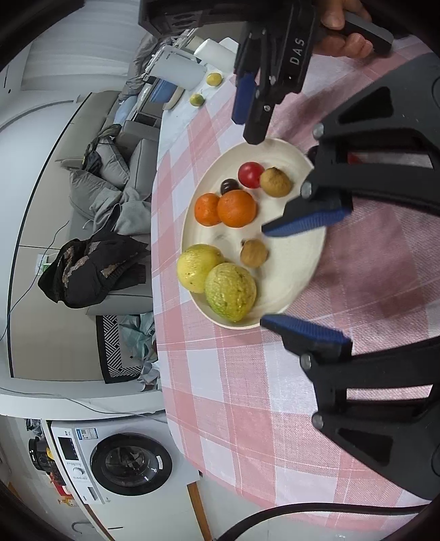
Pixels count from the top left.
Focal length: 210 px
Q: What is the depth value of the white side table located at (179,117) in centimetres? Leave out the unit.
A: 66
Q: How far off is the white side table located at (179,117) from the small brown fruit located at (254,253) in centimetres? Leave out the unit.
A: 80
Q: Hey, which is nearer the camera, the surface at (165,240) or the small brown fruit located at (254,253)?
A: small brown fruit located at (254,253)
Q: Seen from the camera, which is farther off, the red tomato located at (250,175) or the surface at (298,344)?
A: red tomato located at (250,175)
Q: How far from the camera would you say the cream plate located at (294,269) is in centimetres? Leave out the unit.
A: 17
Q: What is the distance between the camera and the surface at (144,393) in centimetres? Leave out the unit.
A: 102
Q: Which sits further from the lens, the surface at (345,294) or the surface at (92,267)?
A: surface at (92,267)
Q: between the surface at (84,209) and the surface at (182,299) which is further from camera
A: surface at (84,209)
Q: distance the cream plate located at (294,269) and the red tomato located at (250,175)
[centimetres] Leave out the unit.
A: 10
